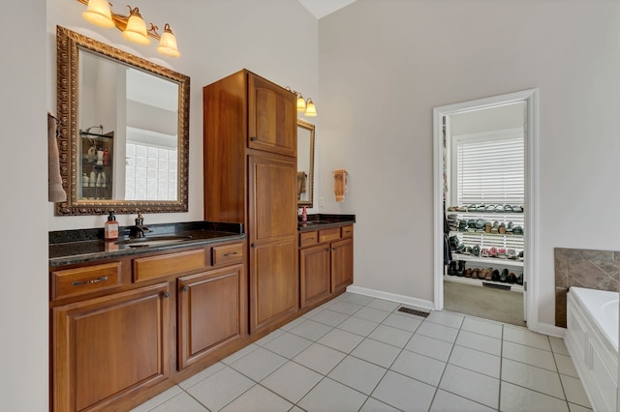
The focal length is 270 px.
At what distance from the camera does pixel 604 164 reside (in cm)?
224

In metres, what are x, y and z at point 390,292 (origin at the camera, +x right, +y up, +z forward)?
(1.01, -1.08, 3.33)

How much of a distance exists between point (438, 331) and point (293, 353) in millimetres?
1400

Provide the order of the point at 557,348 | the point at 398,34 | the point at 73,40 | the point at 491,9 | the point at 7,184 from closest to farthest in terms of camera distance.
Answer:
the point at 7,184 < the point at 73,40 < the point at 557,348 < the point at 491,9 < the point at 398,34

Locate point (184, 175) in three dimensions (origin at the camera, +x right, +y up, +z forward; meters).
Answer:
(-1.09, 0.26, 2.32)

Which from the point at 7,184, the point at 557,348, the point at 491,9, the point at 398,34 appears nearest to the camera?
the point at 7,184

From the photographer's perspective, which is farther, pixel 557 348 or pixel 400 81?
pixel 400 81

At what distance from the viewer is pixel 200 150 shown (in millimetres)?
2449

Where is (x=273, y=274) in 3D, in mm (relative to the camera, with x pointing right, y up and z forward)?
(-333, -626, 2445)

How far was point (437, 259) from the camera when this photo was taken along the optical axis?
2984 millimetres

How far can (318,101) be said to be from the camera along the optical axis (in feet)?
12.9

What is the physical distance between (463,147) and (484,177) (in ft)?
1.90

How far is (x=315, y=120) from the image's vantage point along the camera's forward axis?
3.88m

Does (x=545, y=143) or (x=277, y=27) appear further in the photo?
(x=277, y=27)

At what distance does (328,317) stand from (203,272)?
5.00 feet

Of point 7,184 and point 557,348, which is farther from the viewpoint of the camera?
point 557,348

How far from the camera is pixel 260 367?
1.96 meters

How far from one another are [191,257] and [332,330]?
1.52m

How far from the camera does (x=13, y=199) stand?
1.03 m

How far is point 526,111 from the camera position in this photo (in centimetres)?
255

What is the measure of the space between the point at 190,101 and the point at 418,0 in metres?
2.82

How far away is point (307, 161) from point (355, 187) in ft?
2.46

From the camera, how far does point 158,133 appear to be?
2.18 metres
